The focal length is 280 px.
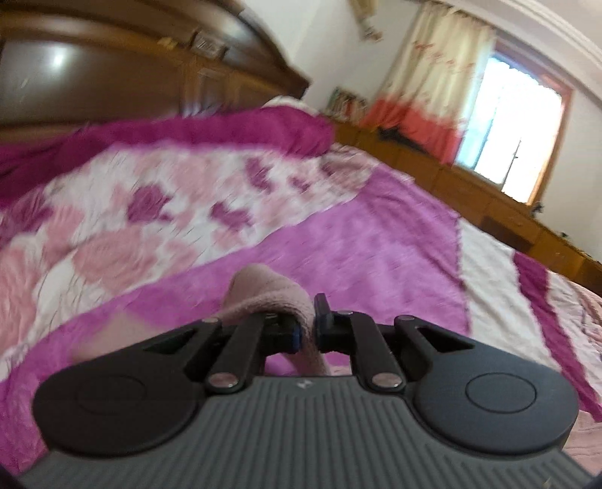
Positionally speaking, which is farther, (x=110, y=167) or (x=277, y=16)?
(x=277, y=16)

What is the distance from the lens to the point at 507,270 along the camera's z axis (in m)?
0.824

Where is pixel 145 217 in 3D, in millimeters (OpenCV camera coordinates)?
(-234, -20, 363)

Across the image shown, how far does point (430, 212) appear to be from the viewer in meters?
1.032

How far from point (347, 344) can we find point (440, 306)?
0.498 metres

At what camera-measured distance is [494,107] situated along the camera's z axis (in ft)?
7.362

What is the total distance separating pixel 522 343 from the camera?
1.458 ft

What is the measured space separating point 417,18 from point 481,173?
178.5cm

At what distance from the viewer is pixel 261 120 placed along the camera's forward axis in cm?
81.3

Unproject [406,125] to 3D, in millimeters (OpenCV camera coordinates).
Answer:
(910, -956, 2276)

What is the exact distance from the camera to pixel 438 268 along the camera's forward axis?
0.683 meters

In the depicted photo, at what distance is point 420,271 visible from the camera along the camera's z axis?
0.631 m

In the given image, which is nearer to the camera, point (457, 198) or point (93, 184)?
point (93, 184)

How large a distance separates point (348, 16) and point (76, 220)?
2604 millimetres

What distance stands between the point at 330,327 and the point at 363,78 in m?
2.966

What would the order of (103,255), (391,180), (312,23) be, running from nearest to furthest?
(103,255)
(391,180)
(312,23)

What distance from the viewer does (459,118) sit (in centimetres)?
219.8

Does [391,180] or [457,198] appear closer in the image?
[391,180]

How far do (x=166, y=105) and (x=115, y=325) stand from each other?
83.8 cm

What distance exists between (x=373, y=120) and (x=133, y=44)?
2.202m

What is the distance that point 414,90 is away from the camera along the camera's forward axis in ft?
7.313

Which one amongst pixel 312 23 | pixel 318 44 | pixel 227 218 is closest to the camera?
pixel 227 218

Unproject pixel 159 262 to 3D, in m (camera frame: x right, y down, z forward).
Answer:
(-0.178, 0.038, 0.308)
